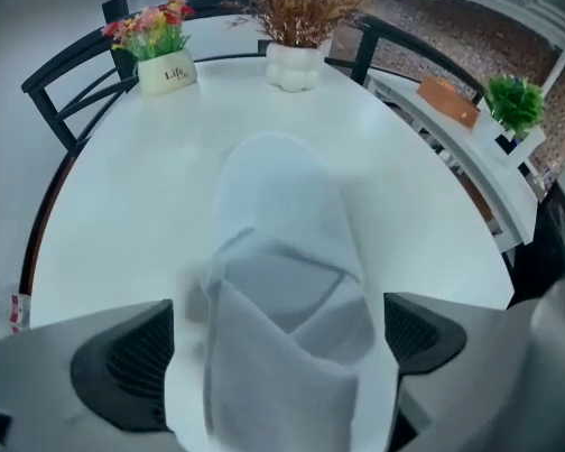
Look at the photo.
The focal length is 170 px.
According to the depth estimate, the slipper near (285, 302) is 9.8 cm from the camera.
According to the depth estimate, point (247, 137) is 19.1 cm from the camera.
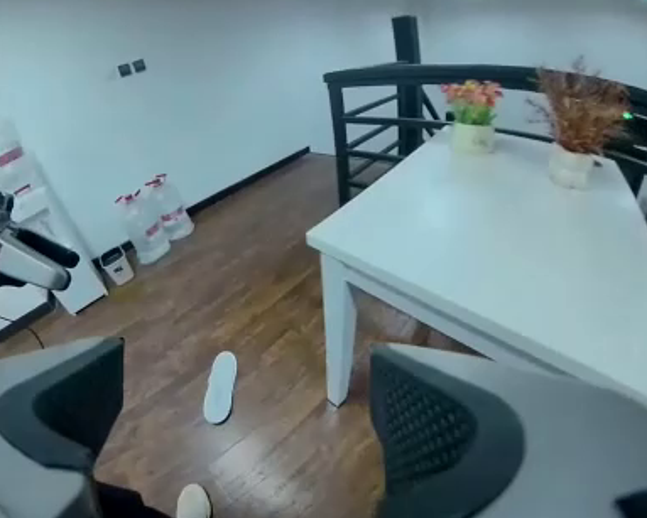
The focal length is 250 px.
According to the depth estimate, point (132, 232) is 152.6 cm from the camera.
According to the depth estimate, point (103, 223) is 153.9 cm from the camera.
